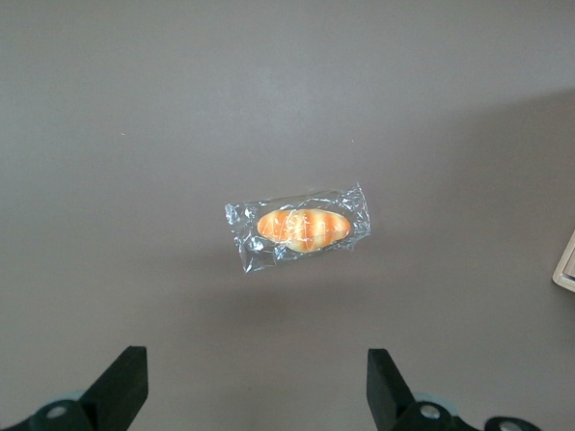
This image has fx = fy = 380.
Let me know the depth of the spot at 246,82.
Answer:
0.524 meters
distance camera the spot at 552,258
Answer:
0.563 meters
Please determine how far apart the spot at 246,82 and the spot at 497,267 are.
Answer:
0.459 meters
Find the distance between the spot at 490,161 and the camera.
Answer:
0.544 meters
How far does the camera sit from the spot at 410,139?
Answer:
0.538 meters
